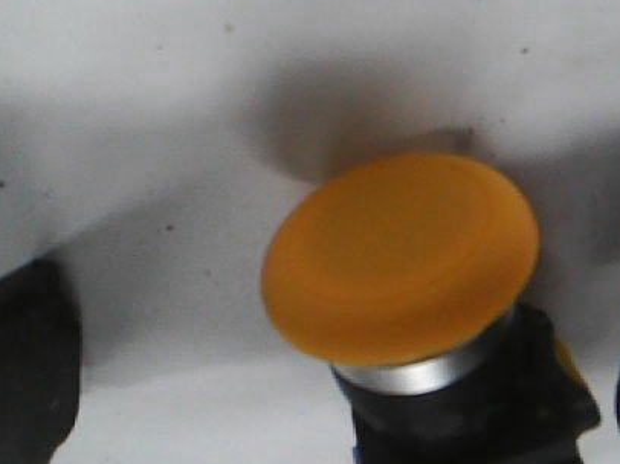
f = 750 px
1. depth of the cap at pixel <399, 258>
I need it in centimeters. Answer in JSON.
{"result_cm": 9.5}
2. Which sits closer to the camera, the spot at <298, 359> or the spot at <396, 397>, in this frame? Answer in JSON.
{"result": "spot at <396, 397>"}
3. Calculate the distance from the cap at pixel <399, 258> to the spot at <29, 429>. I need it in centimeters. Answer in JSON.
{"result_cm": 5.0}
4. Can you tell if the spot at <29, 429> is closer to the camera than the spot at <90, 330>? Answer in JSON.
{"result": true}
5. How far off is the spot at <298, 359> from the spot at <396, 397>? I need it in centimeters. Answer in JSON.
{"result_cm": 3.7}
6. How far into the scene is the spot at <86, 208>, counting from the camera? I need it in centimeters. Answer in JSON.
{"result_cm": 11.5}
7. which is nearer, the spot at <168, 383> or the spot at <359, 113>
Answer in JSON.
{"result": "spot at <359, 113>"}
